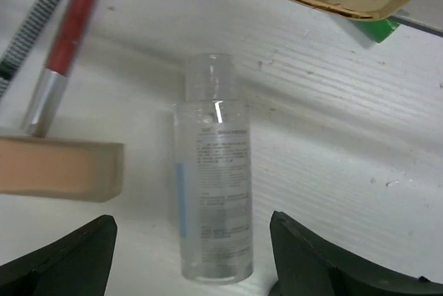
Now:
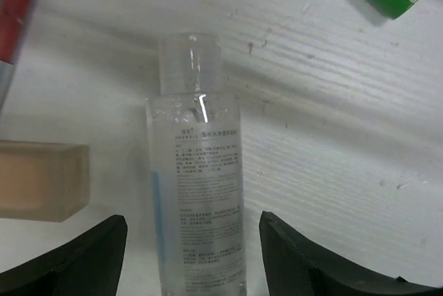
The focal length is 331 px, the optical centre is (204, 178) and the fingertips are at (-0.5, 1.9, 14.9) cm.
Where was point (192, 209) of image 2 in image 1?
[209, 192]
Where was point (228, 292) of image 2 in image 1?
[237, 264]
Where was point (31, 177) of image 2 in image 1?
[79, 165]
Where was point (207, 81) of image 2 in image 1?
[224, 91]
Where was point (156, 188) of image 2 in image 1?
[181, 175]
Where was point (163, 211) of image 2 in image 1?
[186, 194]
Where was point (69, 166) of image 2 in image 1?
[109, 158]
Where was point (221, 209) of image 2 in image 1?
[232, 194]
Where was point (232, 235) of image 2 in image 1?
[241, 216]
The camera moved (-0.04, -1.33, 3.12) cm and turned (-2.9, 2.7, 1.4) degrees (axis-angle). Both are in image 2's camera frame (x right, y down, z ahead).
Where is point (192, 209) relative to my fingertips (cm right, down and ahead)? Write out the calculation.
Match in image 1: (209, 192)
Lens distortion: small
With the camera's turn undone = (209, 192) rotated by (2.9, -2.7, -1.4) degrees = (194, 175)
Shift in y = 175 - 209 = -34 px
Pixels from centre = 175 - 178 = -3 px
Depth = (focal length * move down - pixels from centre * move ahead) / shift = (331 * (-1.33) - (-3) * 3.12) / (-34) = (-440.23 - (-9.36)) / (-34) = -430.87 / (-34) = 12.7 cm
Right of the camera = (x - centre x) * depth / focal length = (192 - 204) * 12.7 / 331 = -0.5 cm
Down from the camera = (y - centre y) * depth / focal length = (209 - 178) * 12.7 / 331 = 1.2 cm
Offset = (right, down, depth) - fingertips = (-0.5, 1.2, 12.7) - (-0.5, 1.9, 14.9) = (0.0, -0.7, -2.2) cm
Is that point where the fingertips would close? no
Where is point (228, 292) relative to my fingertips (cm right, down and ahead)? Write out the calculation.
Match in image 1: (237, 264)
Lens distortion: small
With the camera's turn undone = (237, 264) rotated by (2.9, -2.7, -1.4) degrees = (223, 245)
Shift in y = 245 - 292 = -47 px
Pixels from centre = 245 - 178 = 67 px
Depth = (focal length * move down - pixels from centre * move ahead) / shift = (331 * (-1.33) - 67 * 3.12) / (-47) = (-440.23 - 209.04) / (-47) = -649.27 / (-47) = 13.8 cm
Right of the camera = (x - centre x) * depth / focal length = (228 - 204) * 13.8 / 331 = 1.0 cm
Down from the camera = (y - centre y) * depth / focal length = (292 - 178) * 13.8 / 331 = 4.8 cm
Offset = (right, down, depth) - fingertips = (1.0, 4.8, 13.8) - (-0.5, 1.9, 14.9) = (1.5, 2.9, -1.1) cm
Is that point where the fingertips would close? maybe
